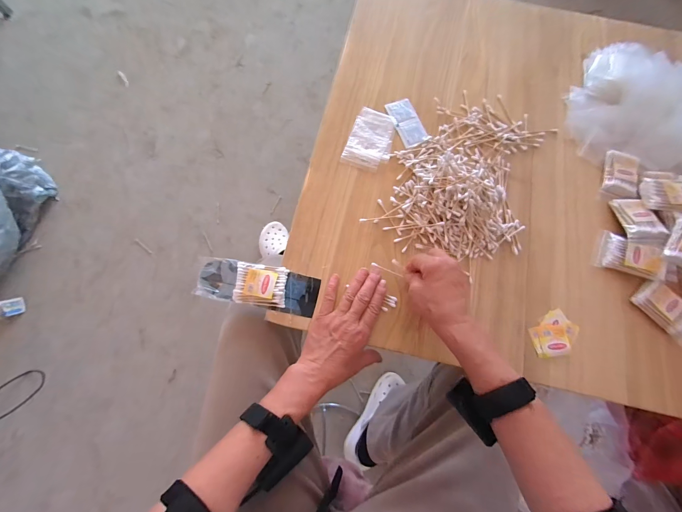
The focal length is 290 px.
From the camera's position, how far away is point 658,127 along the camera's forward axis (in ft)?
1.747

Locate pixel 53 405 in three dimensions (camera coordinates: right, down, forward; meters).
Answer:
(-0.825, 0.427, 0.836)

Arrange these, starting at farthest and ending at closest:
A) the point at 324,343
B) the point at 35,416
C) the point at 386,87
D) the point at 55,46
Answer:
1. the point at 55,46
2. the point at 35,416
3. the point at 386,87
4. the point at 324,343

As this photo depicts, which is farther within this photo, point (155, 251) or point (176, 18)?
point (176, 18)

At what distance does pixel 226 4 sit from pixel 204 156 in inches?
30.11

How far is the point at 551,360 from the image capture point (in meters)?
0.432

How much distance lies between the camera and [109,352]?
0.888 m

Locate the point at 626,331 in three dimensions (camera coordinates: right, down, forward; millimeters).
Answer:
(432, 114, 441)

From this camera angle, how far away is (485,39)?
597 millimetres

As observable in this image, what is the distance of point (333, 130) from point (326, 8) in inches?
45.31

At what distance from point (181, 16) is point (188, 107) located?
45.8cm

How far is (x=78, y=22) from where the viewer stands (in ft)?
3.797

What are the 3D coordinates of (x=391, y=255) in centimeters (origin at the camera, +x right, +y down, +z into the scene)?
(8.0, -0.1, 46.4)

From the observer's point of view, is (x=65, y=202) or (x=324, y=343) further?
(x=65, y=202)

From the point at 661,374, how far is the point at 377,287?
17.22 inches

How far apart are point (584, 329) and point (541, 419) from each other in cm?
24.9

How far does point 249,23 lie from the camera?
1260 mm

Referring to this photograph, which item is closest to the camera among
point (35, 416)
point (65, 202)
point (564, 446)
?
point (564, 446)

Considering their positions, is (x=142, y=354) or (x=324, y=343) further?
(x=142, y=354)

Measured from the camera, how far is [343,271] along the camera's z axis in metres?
0.454

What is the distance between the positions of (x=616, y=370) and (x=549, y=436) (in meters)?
0.269

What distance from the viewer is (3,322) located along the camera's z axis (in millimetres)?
845

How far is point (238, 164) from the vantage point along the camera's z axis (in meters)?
1.054
